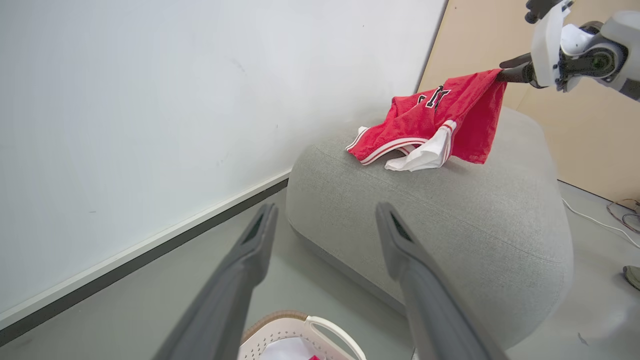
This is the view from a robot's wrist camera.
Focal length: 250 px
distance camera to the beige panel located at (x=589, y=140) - 1.195 m
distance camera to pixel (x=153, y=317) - 0.499 m
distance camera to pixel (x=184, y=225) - 0.630 m
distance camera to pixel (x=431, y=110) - 0.437 m
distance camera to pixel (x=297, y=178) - 0.565 m
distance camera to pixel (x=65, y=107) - 0.353 m
